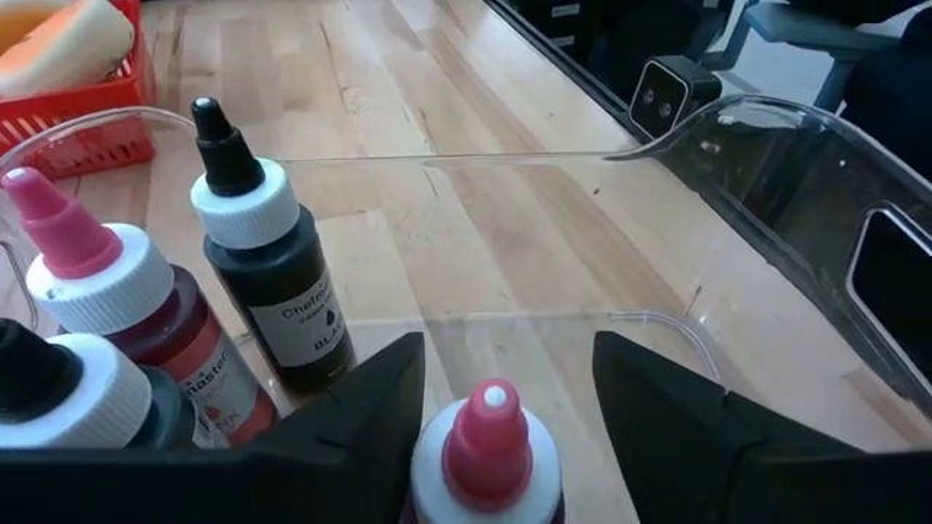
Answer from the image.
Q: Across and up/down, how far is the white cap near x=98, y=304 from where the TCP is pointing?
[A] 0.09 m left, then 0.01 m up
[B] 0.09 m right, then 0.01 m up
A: [A]
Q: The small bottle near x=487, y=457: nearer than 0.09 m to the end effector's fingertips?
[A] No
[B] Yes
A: [B]
